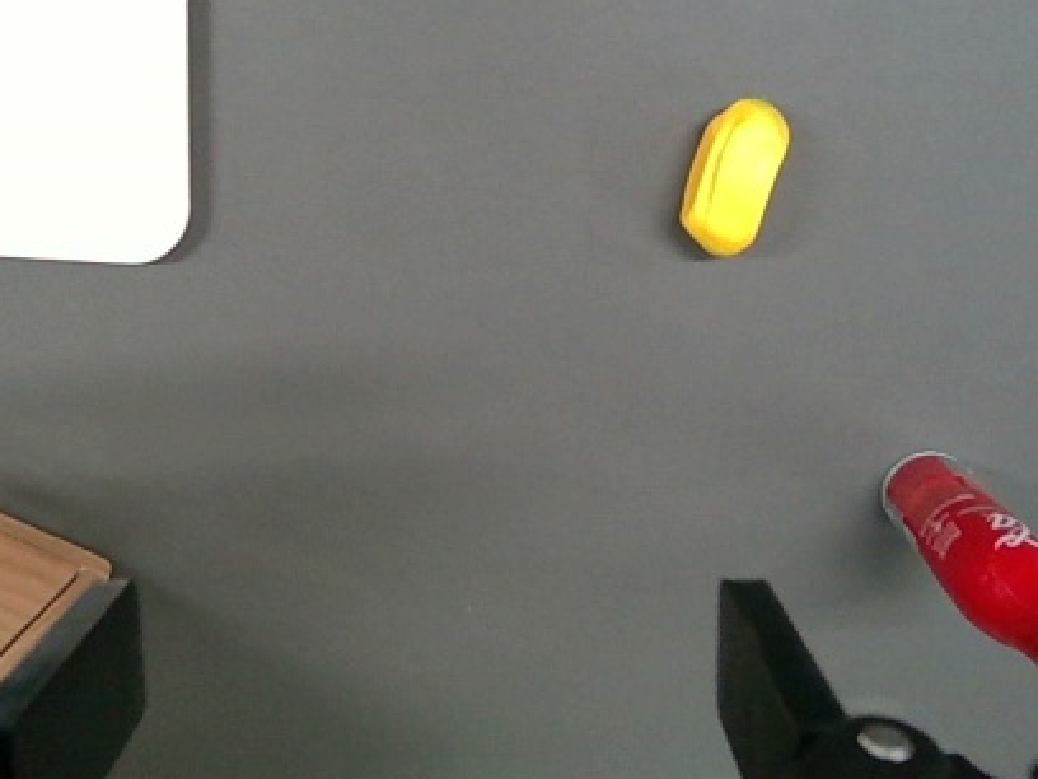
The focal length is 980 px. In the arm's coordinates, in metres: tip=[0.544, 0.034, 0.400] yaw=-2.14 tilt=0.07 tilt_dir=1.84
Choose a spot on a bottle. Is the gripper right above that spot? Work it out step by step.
Bottle: pixel (1008, 581)
Spot straight below the gripper: (498, 229)
Gap right in the picture ≈ 0.232 m
Gap up in the picture ≈ -0.148 m
Picture right, in the arm's axes = (cos(yaw), sin(yaw)) = (cos(-2.14), sin(-2.14)) = (-0.539, -0.842)
Picture up, in the arm's axes = (-sin(yaw), cos(yaw)) = (0.842, -0.539)
Move = gap right × picture right + gap up × picture up = 0.232 × (-0.539, -0.842) + (-0.148) × (0.842, -0.539) = (-0.250, -0.116) m
New position = tip + move = (0.544, 0.034) + (-0.250, -0.116) = (0.294, -0.082) m
Length of the move = √((-0.250)² + (-0.116)²) = 0.276 m
Lined up (within 0.02 m)? 0.276 ≥ 0.02, so no
